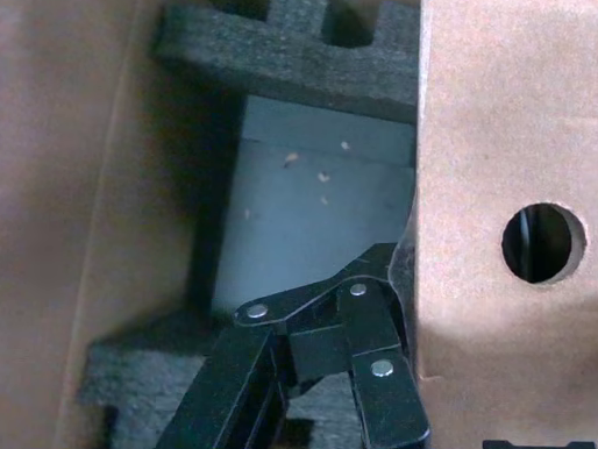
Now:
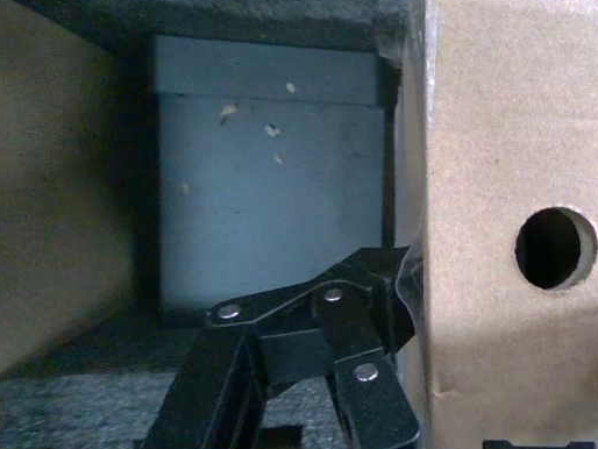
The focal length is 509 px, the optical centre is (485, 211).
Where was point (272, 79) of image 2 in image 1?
[331, 137]
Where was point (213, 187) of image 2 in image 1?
[269, 217]
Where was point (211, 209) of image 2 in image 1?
[264, 235]
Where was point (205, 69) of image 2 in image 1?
[280, 120]
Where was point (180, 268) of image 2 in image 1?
[231, 282]
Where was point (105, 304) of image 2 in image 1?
[165, 304]
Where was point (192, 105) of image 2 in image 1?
[265, 150]
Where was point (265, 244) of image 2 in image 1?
[304, 271]
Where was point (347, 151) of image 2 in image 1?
[385, 200]
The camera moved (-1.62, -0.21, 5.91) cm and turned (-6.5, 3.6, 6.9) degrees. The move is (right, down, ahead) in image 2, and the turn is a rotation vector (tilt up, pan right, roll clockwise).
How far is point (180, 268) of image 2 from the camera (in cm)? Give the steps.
Same point in image 1: (231, 282)
Lens distortion: small
Corrected for the turn = (231, 282) rotated by (6.5, -3.6, -6.9) degrees = (201, 258)
Shift in x = 201 − 180 = 21 px
Pixels from centre = 201 − 485 = -284 px
Depth = (focal length × move right − pixels from centre × move ahead) ÷ shift = (509 × (-1.62) − (-284) × 5.91) ÷ 21 = (-824.58 − (-1678.44)) ÷ 21 = 853.86 ÷ 21 = 40.7 cm
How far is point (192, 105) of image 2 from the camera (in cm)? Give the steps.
Same point in image 1: (265, 150)
Lens distortion: small
Corrected for the turn = (265, 150) rotated by (6.5, -3.6, -6.9) degrees = (212, 118)
Shift in x = 212 − 192 = 20 px
Pixels from centre = 212 − 485 = -273 px
Depth = (focal length × move right − pixels from centre × move ahead) ÷ shift = (509 × (-1.62) − (-273) × 5.91) ÷ 20 = (-824.58 − (-1613.43)) ÷ 20 = 788.85 ÷ 20 = 39.4 cm
